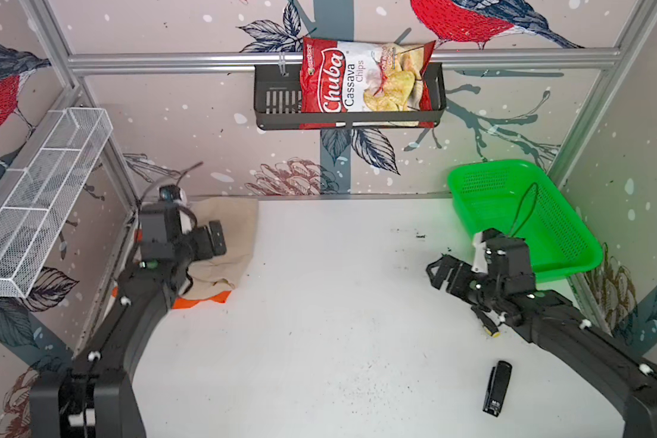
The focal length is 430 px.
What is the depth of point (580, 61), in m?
0.940
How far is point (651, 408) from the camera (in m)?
0.428
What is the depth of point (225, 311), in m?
1.005
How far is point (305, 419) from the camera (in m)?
0.852
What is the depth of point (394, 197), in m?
1.268
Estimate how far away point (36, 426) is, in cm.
43.2
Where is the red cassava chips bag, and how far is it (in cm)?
(344, 83), 89.3 cm
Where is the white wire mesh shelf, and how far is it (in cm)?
(6, 260), 70.8 cm
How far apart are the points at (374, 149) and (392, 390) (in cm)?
62.2
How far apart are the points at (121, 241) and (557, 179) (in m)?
1.216
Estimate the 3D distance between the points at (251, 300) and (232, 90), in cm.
49.6
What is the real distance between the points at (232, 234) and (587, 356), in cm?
81.1
